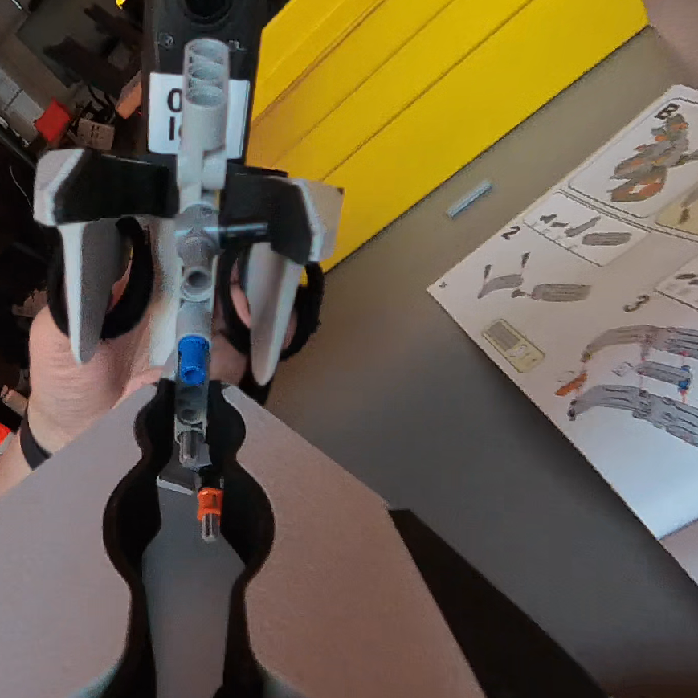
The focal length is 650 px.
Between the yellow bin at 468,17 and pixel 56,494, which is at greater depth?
The yellow bin at 468,17.
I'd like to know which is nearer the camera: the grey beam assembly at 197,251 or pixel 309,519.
Pixel 309,519.
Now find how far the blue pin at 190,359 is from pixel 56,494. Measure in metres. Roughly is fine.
0.05 m.
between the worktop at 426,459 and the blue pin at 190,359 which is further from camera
The worktop.
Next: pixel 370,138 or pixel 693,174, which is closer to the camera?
Pixel 693,174.
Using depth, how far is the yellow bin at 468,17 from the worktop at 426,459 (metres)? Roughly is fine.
0.22 m.
